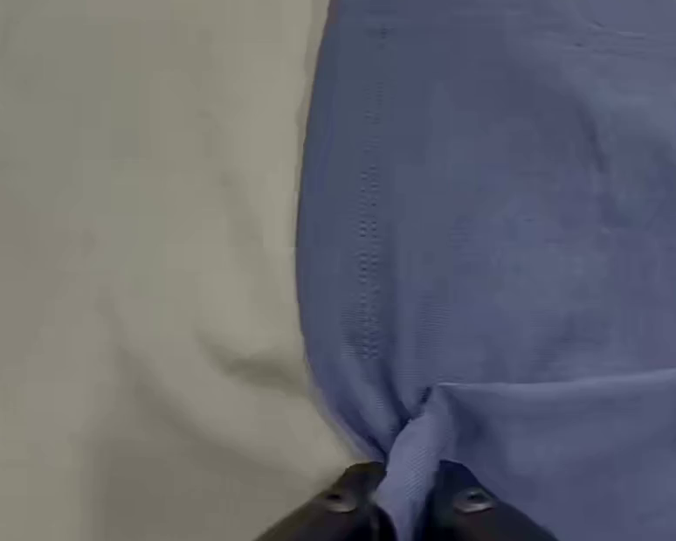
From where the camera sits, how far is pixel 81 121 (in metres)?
0.162

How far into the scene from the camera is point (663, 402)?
0.484 feet

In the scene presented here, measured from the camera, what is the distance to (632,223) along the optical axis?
0.165m

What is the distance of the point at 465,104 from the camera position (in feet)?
0.569

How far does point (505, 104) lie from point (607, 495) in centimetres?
15.1

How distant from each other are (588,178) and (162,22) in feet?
0.577

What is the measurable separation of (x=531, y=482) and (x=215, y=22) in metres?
0.202

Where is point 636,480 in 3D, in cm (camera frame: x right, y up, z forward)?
(10.5, -7.8, 14.8)

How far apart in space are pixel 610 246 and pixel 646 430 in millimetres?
69

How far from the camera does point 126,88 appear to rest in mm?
164

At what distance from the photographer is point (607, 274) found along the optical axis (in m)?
0.162

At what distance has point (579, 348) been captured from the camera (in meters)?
0.157

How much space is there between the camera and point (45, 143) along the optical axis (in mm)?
160

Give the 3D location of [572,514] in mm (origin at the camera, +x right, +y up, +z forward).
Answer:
(80, -88, 149)

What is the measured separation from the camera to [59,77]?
169 mm

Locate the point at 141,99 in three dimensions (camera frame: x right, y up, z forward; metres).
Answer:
(-0.071, 0.060, 0.163)

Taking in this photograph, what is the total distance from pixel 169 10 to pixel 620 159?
188 mm

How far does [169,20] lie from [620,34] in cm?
19.1
